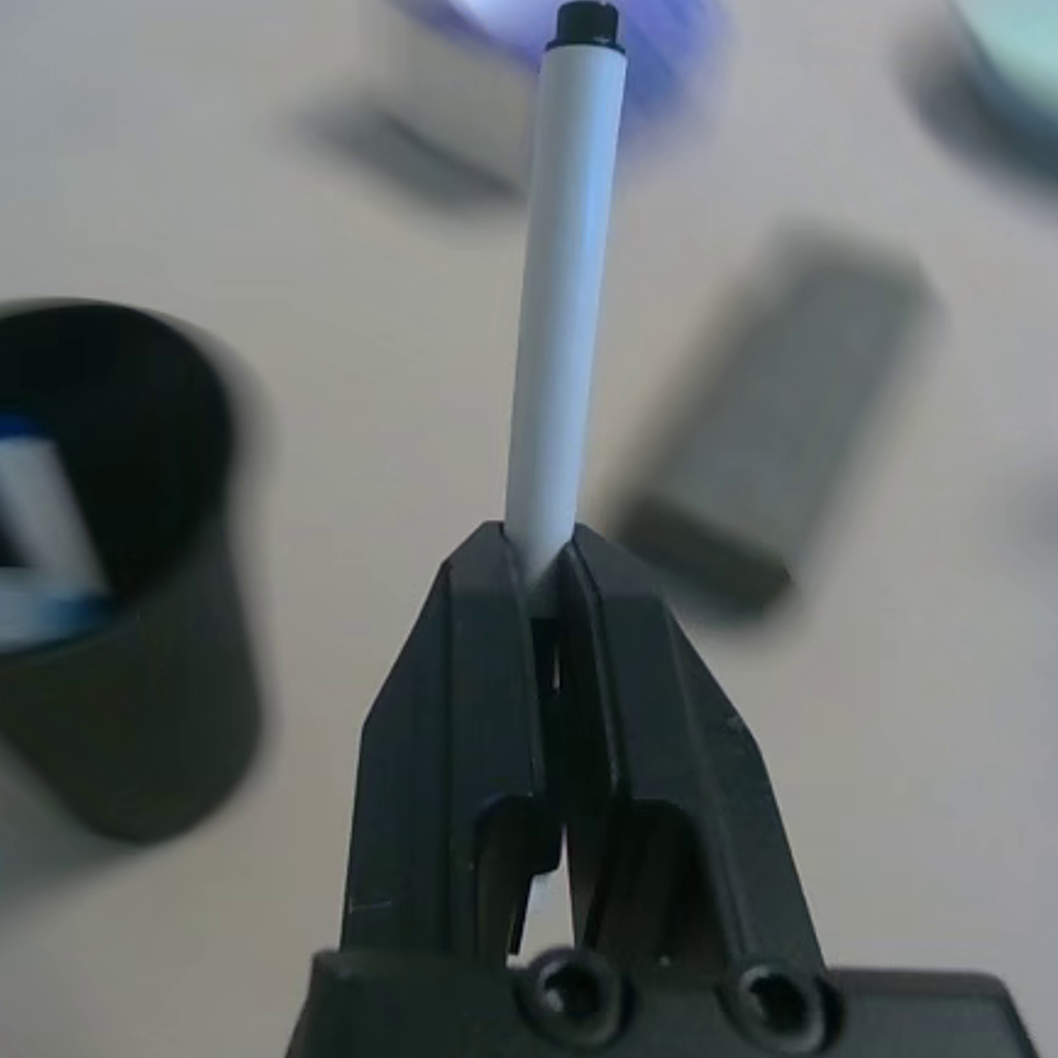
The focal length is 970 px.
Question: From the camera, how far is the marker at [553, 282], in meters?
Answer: It's roughly 0.114 m from the lens.

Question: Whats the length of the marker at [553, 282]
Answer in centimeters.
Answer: Around 6.7 cm long.

